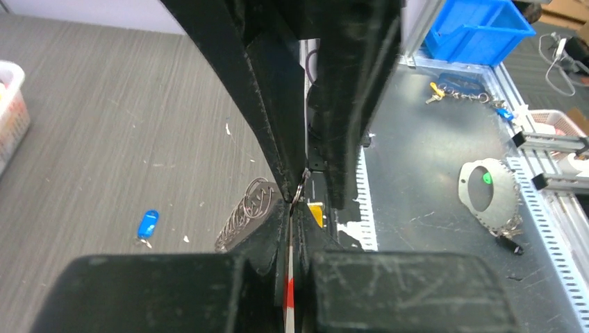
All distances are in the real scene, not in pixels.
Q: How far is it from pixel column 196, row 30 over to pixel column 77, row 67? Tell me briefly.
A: Best guess: 72.8 cm.
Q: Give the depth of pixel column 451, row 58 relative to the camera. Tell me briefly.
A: About 81.6 cm from the camera.
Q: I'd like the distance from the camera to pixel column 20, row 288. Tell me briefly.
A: Pixel column 20, row 288 sits about 41.6 cm away.
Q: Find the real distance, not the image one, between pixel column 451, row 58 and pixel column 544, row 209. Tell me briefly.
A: They're about 44.5 cm apart.
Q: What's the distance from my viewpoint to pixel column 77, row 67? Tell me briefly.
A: It's about 64.0 cm away.
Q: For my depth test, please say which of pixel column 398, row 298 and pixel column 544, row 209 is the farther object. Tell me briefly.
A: Pixel column 544, row 209 sits farther back.
